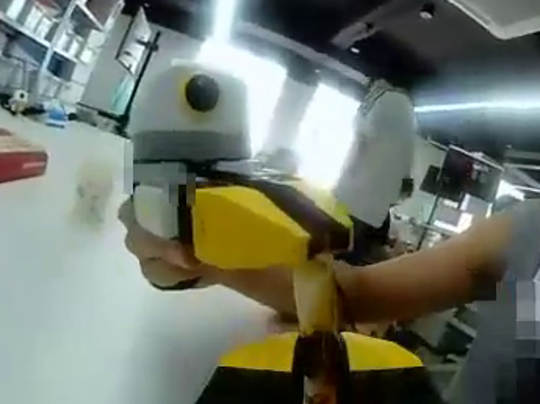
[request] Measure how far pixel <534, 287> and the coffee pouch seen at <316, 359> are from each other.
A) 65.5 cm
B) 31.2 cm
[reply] B) 31.2 cm
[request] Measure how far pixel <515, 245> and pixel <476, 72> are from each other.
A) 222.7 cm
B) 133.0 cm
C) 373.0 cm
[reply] C) 373.0 cm
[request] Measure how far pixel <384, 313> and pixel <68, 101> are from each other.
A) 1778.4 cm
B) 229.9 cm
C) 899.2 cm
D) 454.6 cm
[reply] D) 454.6 cm
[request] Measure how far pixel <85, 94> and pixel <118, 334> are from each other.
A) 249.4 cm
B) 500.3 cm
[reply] B) 500.3 cm
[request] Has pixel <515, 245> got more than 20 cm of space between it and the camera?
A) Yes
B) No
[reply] A) Yes
